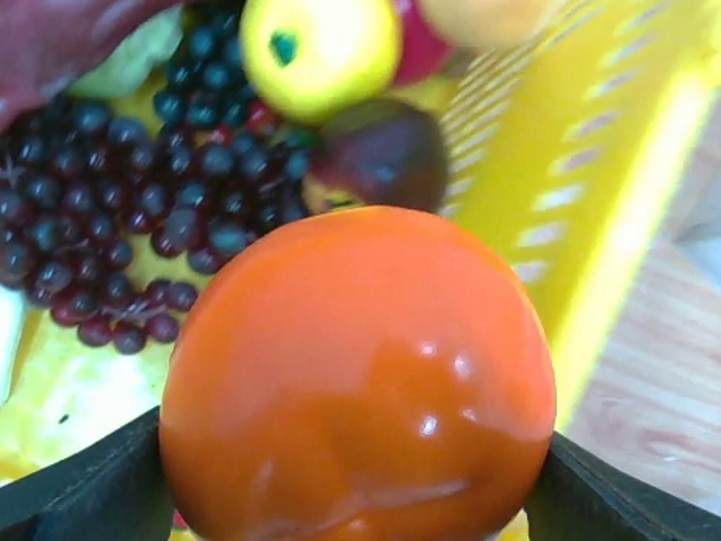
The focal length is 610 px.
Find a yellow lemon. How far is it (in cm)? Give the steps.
Pixel: (318, 39)
Edges: (241, 47), (401, 47)
Apparent size = 401 − 241 = 160 px
Actual size ≈ 8.0 cm
Depth = focal length × actual size ÷ apparent size = 610 × 8.0 ÷ 160 = 30.5 cm
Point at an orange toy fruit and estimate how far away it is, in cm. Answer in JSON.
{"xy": [358, 405], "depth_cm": 10.0}
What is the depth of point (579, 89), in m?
0.243
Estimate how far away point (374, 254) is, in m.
0.106
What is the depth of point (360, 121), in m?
0.286
